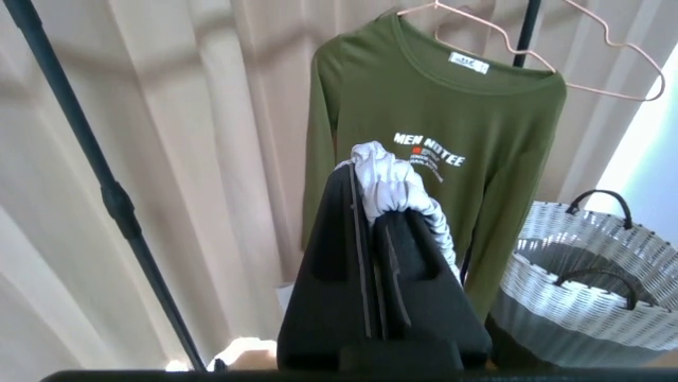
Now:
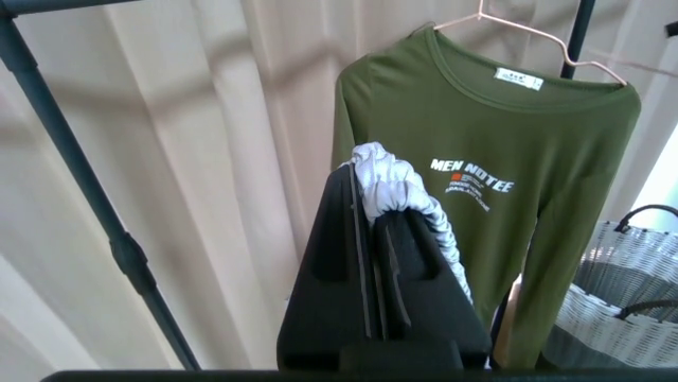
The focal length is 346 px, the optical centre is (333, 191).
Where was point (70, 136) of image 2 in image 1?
[69, 90]
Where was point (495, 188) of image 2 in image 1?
[448, 161]
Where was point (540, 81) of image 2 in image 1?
[487, 66]
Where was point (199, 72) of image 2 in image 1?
[186, 44]
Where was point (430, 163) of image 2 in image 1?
[393, 137]
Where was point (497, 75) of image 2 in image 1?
[451, 59]
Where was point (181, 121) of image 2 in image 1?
[168, 88]
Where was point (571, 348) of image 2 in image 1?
[517, 313]
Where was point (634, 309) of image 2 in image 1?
[568, 276]
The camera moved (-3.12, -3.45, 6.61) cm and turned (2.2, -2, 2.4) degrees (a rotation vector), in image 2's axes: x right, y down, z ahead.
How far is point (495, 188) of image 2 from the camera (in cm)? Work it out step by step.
In image 1: (448, 161)
Lens distortion: small
Corrected for the turn = (448, 161) rotated by (-2.2, 2, -2.4) degrees = (460, 169)
Parallax in x = 460 − 495 = -35 px
Pixels from centre = 460 − 333 = 127 px
Depth = (focal length × move right − pixels from centre × move ahead) / parallax = (346 × (-3.12) − 127 × 6.61) / (-35) = (-1079.52 − 839.47) / (-35) = -1918.99 / (-35) = 54.8 cm
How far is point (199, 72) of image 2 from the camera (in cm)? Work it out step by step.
In image 1: (186, 44)
Lens distortion: small
Corrected for the turn = (186, 44) rotated by (-2.2, 2, -2.4) degrees = (197, 67)
Parallax in y = 67 − 72 = -5 px, too small to triangulate
Depth by eye ≈ 53.8 cm
